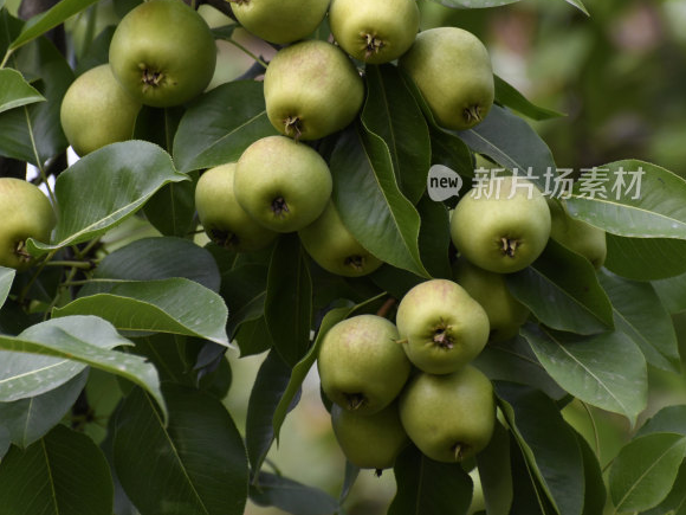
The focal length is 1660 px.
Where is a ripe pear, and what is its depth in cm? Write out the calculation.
Location: (162, 53)
Opposite edges: (130, 11), (195, 96)
Span in pixels = √((195 - 130)² + (96 - 11)²) = 107 px
True span ≈ 4.9 cm
Depth = focal length × true span / span in pixels = 1660 × 4.9 / 107 = 76.0 cm
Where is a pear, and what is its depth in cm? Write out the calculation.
Location: (452, 76)
Opposite edges: (429, 29), (474, 126)
Span in pixels = √((474 - 429)² + (126 - 29)²) = 107 px
True span ≈ 4.6 cm
Depth = focal length × true span / span in pixels = 1660 × 4.6 / 107 = 71.4 cm
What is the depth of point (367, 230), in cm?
71.2
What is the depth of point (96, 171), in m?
0.742
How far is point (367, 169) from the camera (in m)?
0.727
